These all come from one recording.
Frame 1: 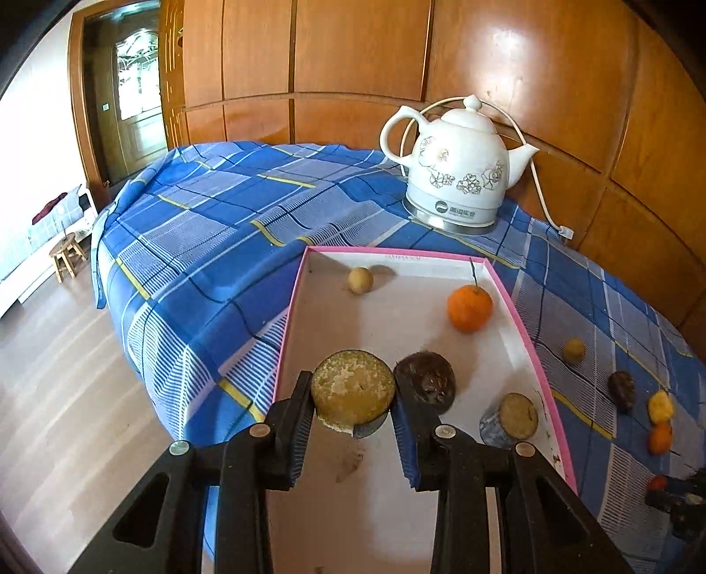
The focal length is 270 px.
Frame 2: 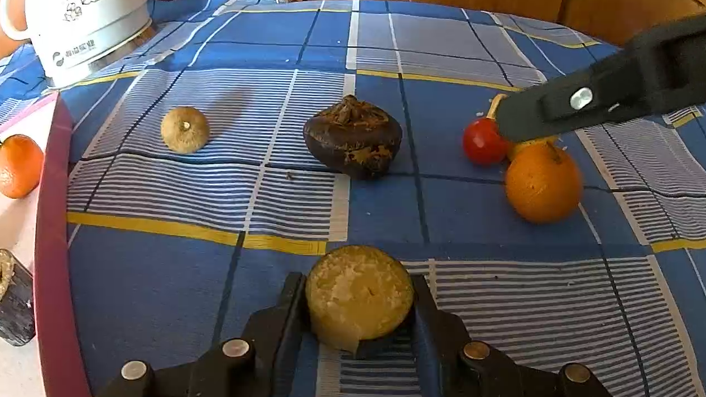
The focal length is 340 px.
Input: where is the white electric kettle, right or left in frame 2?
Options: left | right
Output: left
